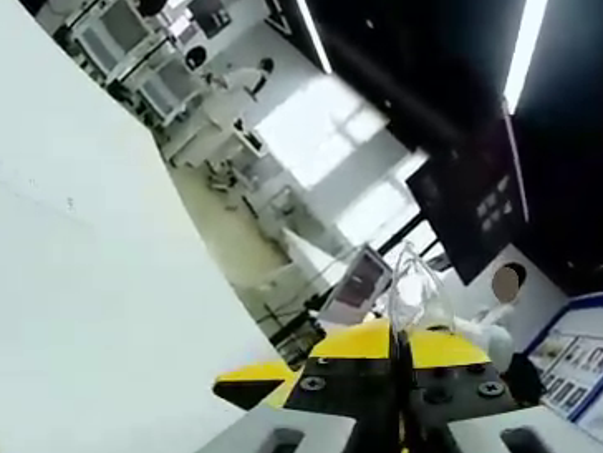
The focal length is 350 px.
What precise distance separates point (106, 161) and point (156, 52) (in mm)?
2999

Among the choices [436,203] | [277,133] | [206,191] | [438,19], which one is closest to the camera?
[436,203]

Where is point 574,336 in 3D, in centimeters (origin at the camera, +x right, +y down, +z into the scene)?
(261.6, 129.0, 267.5)

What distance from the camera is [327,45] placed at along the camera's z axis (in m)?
4.917

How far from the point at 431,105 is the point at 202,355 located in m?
4.077

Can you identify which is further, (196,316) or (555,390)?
(555,390)

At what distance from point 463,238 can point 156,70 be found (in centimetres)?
288.6

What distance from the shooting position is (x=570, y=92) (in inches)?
71.36

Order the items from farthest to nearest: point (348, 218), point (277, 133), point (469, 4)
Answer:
point (277, 133) → point (348, 218) → point (469, 4)

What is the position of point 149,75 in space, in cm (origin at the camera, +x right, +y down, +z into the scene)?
(-143.8, -122.5, 274.4)

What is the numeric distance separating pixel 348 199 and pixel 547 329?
333.6 cm

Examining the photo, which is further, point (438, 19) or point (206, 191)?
point (206, 191)

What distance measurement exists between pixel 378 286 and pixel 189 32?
3.380 m

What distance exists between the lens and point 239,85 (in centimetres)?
345.7

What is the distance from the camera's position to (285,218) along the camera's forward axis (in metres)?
5.144

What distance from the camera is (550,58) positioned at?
176.1cm

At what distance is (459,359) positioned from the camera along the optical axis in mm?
78

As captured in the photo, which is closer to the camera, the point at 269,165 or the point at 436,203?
the point at 436,203

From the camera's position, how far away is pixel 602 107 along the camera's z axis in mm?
1627

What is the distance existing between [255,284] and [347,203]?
7.315 feet

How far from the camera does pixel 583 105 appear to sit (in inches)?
70.07

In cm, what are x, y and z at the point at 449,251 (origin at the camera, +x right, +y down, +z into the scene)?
(43.3, 8.3, 97.8)

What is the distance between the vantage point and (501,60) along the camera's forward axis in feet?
7.545
